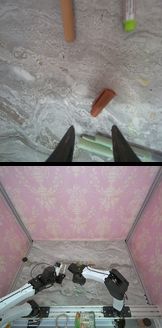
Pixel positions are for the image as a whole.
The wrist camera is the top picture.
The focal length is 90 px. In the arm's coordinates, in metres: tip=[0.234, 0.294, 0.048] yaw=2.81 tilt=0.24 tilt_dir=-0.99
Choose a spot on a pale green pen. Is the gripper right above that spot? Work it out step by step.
Pale green pen: pixel (143, 154)
Going straight down, the gripper lands at: (95, 113)
Offset right in the image ≈ 0.070 m
Offset up in the image ≈ -0.061 m
Image right, in the arm's axes = (cos(yaw), sin(yaw)) = (cos(2.81), sin(2.81)) = (-0.946, 0.326)
Image up, in the arm's axes = (-sin(yaw), cos(yaw)) = (-0.326, -0.946)
Move = offset right × image right + offset up × image up = 0.070 × (-0.946, 0.326) + (-0.061) × (-0.326, -0.946) = (-0.046, 0.081) m
New position = tip + move = (0.234, 0.294) + (-0.046, 0.081) = (0.188, 0.375) m
Distance to move = √((-0.046)² + 0.081²) = 0.093 m
Lined up (within 0.02 m)? 0.093 ≥ 0.02, so no
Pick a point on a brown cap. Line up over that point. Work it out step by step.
Brown cap: pixel (102, 102)
Going straight down, the gripper lands at: (95, 113)
Offset right in the image ≈ 0.009 m
Offset up in the image ≈ 0.018 m
Image right, in the arm's axes = (cos(yaw), sin(yaw)) = (cos(2.81), sin(2.81)) = (-0.946, 0.326)
Image up, in the arm's axes = (-sin(yaw), cos(yaw)) = (-0.326, -0.946)
Move = offset right × image right + offset up × image up = 0.009 × (-0.946, 0.326) + 0.018 × (-0.326, -0.946) = (-0.014, -0.014) m
New position = tip + move = (0.234, 0.294) + (-0.014, -0.014) = (0.220, 0.280) m
Distance to move = √((-0.014)² + (-0.014)²) = 0.01980 m
Already lined up (within 0.02 m)? 0.01980 < 0.02, so yes
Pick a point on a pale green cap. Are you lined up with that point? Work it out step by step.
Pale green cap: pixel (94, 147)
Going straight down, the gripper lands at: (95, 113)
Offset right in the image ≈ -0.002 m
Offset up in the image ≈ -0.060 m
Image right, in the arm's axes = (cos(yaw), sin(yaw)) = (cos(2.81), sin(2.81)) = (-0.946, 0.326)
Image up, in the arm's axes = (-sin(yaw), cos(yaw)) = (-0.326, -0.946)
Move = offset right × image right + offset up × image up = -0.002 × (-0.946, 0.326) + (-0.060) × (-0.326, -0.946) = (0.021, 0.056) m
New position = tip + move = (0.234, 0.294) + (0.021, 0.056) = (0.255, 0.350) m
Distance to move = √(0.021² + 0.056²) = 0.060 m
Lined up (within 0.02 m)? 0.060 ≥ 0.02, so no
